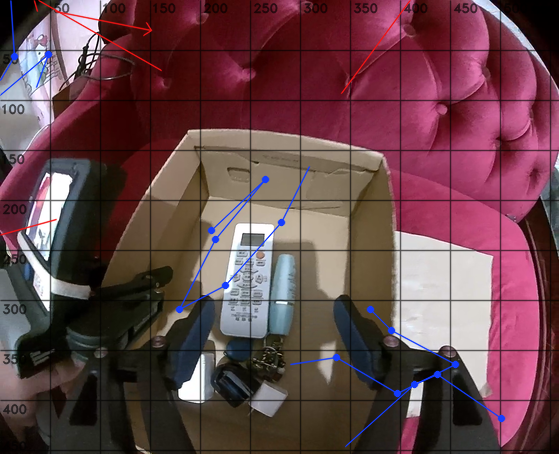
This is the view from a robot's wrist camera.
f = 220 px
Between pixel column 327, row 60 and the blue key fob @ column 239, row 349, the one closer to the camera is the blue key fob @ column 239, row 349.
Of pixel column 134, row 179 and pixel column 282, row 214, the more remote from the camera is pixel column 134, row 179.
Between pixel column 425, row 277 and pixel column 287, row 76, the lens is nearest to pixel column 425, row 277.
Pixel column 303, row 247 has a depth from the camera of 26 centimeters.
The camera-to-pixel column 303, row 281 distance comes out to 24 centimeters.
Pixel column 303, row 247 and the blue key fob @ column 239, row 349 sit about 14 centimeters from each other.
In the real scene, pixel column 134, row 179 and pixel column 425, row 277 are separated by 52 centimeters, point to point.
